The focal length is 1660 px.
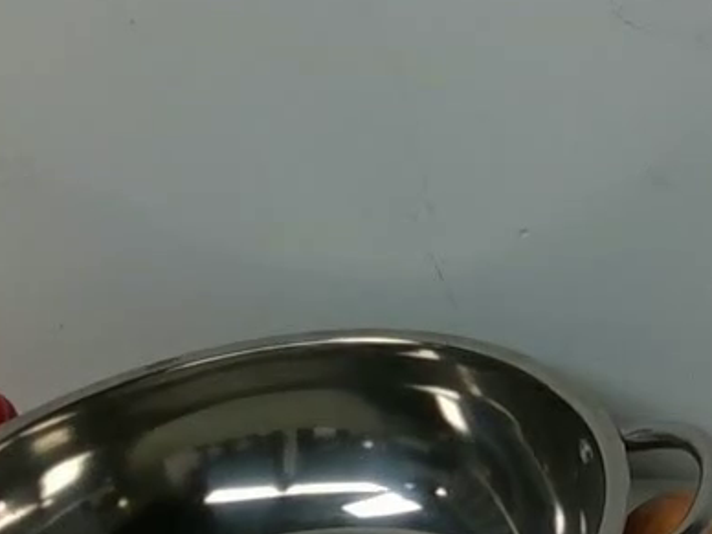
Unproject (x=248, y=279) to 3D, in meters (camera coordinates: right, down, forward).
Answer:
(-0.044, 0.006, 0.706)

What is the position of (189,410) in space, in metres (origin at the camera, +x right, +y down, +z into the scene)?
(-0.064, 0.056, 0.663)

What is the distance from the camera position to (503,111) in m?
0.620

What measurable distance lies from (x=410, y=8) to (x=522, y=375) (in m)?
0.139

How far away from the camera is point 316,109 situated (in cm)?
65.0

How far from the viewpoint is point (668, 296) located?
0.633 meters

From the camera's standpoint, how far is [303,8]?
0.630 m

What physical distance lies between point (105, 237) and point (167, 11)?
114 millimetres

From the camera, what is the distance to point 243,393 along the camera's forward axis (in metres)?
0.663

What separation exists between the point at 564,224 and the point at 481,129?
0.158 ft

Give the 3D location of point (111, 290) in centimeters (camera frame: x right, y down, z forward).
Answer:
(-10.4, 1.1, 73.7)

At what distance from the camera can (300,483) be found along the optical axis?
0.662m

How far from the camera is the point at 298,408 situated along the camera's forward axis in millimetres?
661

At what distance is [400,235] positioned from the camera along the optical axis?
2.184 ft

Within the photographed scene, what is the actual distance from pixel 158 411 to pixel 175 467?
23 mm

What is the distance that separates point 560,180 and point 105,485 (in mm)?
211

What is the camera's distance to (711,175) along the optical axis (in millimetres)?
599

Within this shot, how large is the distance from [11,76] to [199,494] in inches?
7.22
